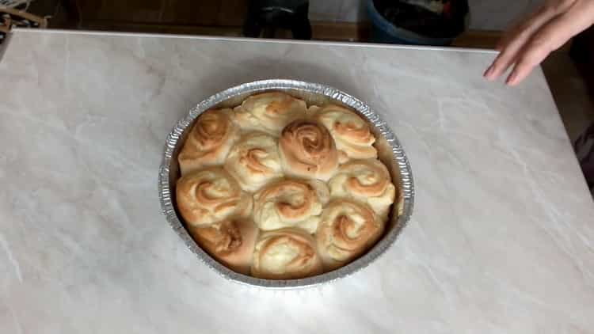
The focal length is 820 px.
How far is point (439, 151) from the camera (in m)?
0.926
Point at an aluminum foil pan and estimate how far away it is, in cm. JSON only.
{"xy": [311, 98], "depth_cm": 90.8}
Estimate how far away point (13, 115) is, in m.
0.907
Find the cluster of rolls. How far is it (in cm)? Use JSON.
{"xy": [283, 187], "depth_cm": 79.6}
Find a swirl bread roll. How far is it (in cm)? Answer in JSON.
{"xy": [290, 204], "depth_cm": 78.6}
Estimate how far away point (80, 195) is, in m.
0.855
